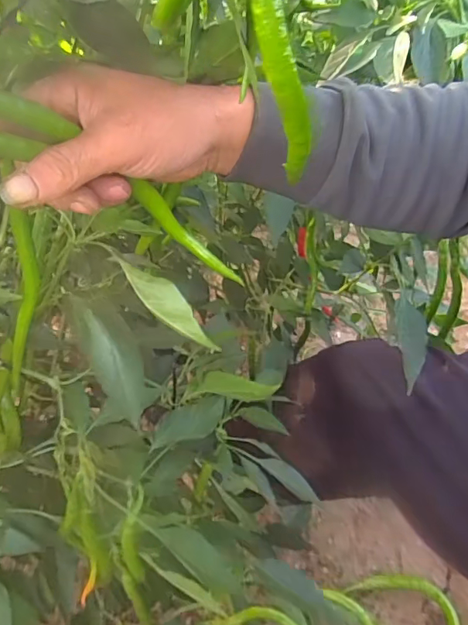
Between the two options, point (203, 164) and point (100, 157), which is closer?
point (100, 157)

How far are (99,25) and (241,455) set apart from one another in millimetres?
381

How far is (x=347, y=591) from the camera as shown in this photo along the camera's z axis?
2.643 feet

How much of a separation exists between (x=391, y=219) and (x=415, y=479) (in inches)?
10.88

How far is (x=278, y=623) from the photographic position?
77.3cm

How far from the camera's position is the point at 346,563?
832mm

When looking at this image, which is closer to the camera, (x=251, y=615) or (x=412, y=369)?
(x=412, y=369)

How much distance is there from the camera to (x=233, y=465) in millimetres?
470

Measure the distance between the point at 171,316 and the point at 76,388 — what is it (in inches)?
4.91

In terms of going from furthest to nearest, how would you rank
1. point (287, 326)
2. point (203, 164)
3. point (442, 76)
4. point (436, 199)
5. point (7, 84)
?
point (287, 326), point (442, 76), point (436, 199), point (203, 164), point (7, 84)

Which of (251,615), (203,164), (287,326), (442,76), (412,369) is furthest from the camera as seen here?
(287,326)

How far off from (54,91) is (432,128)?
247mm

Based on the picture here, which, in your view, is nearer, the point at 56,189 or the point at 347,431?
the point at 56,189

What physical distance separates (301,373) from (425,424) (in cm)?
17.2

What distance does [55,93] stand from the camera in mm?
232

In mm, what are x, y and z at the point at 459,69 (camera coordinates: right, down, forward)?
(187, -204, 376)

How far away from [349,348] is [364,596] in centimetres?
42.3

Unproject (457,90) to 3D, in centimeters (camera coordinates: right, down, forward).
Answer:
(16.2, -16.2, 33.0)

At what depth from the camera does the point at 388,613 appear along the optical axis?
0.786 m

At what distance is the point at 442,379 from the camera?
1.721ft

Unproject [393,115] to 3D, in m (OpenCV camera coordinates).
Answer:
(0.109, -0.136, 0.312)

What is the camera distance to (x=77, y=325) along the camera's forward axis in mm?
306

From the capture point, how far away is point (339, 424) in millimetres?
562
